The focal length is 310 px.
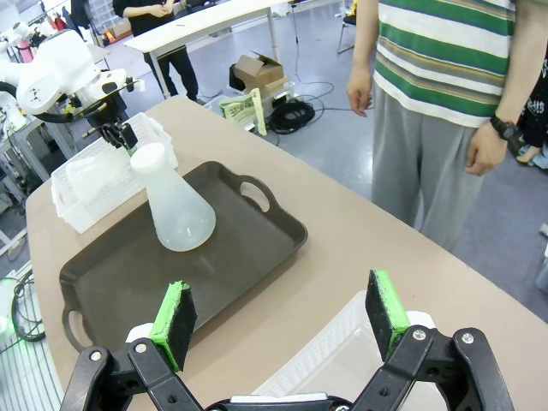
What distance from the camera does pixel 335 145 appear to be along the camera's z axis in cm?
200.3

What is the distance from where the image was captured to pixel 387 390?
6.9 cm

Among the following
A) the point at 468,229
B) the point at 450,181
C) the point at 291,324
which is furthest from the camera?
the point at 468,229

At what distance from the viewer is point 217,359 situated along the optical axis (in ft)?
1.228

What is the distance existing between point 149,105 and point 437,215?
297.3 cm

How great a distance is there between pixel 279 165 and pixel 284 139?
5.205 feet

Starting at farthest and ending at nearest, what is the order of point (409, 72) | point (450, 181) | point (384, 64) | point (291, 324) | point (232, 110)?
point (232, 110) > point (450, 181) > point (384, 64) > point (409, 72) > point (291, 324)

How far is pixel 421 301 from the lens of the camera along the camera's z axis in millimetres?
376

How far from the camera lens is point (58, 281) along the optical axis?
0.503 m

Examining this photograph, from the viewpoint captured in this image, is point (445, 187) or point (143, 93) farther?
point (143, 93)

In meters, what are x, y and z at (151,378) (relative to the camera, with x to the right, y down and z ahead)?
(-0.037, 0.049, 0.078)

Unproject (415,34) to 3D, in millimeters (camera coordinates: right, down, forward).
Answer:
(278, -351, 501)

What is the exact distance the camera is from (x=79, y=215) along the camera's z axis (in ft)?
1.779

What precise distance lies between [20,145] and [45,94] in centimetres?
187.8

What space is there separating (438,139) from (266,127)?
65.46 inches

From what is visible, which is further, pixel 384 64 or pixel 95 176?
pixel 384 64

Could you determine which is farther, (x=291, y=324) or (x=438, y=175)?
(x=438, y=175)

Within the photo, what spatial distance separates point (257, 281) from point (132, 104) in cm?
337.9

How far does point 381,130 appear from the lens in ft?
2.687

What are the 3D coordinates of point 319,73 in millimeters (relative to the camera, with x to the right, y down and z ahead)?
(420, -1311, 2714)

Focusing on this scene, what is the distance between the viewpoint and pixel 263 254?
47.0 centimetres

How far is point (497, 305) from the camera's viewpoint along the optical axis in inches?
13.50

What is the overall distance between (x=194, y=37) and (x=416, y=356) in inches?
77.60
